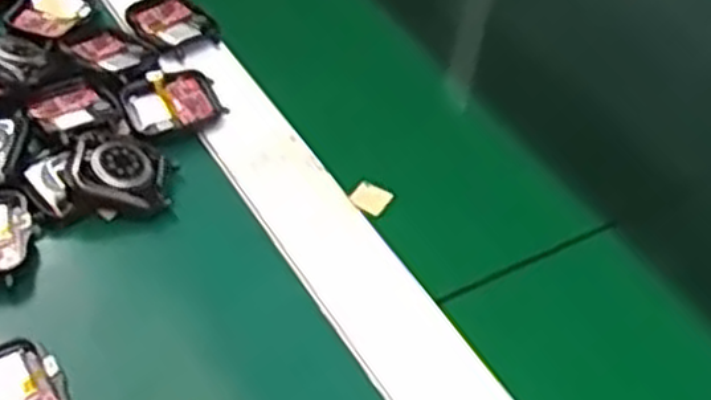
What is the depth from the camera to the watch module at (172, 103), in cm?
46.2
